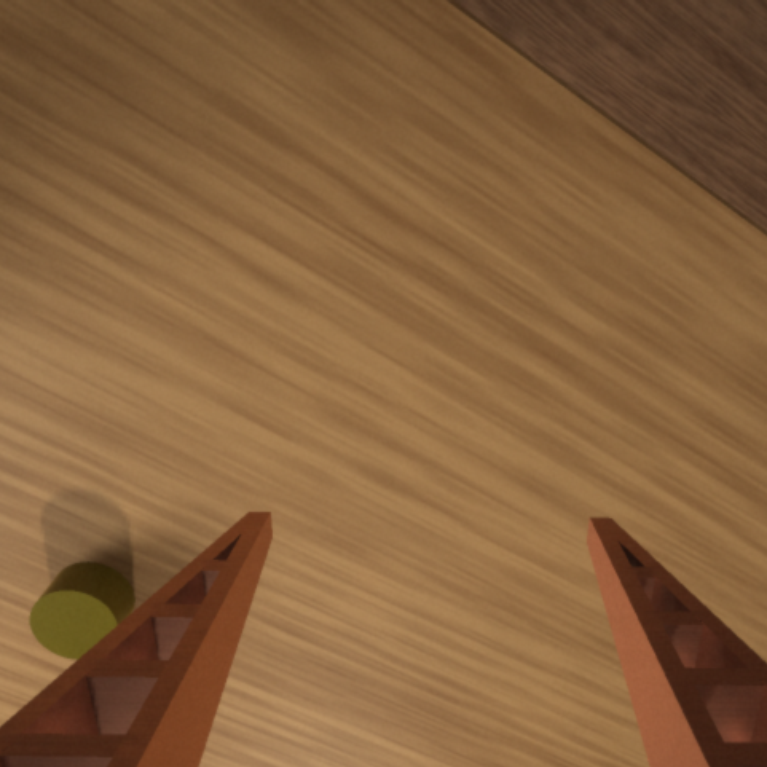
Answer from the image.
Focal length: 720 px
Estimate the distance between the camera and the cylinder at (x=80, y=608). Give it in millimeters. Reply in plain English.
Roughly 361 millimetres.
Estimate the distance between the camera and the surface at (x=750, y=401). Give it in millimeters. Reply in plain English.
Roughly 361 millimetres.
Estimate the distance between the camera and the surface at (x=187, y=80). Give it in millimeters. Reply in plain English.
Roughly 292 millimetres.
Estimate the distance between the camera and the surface at (x=313, y=342). Give it in millimeters. Reply in plain English.
Roughly 338 millimetres.
Relative to my gripper, is the cylinder at (x=80, y=608) on the left or the right? Reply in plain English.
Confirmed: left.
Horizontal alignment with the surface at (x=750, y=401) requires moving which way, left or right? Reply in plain English.
Should be right.
how much sideways and how much vertical for the gripper to target the surface at (x=187, y=80)
Give it in millimeters. Reply in plain English.
Move the gripper 99 millimetres to the left and 88 millimetres up.
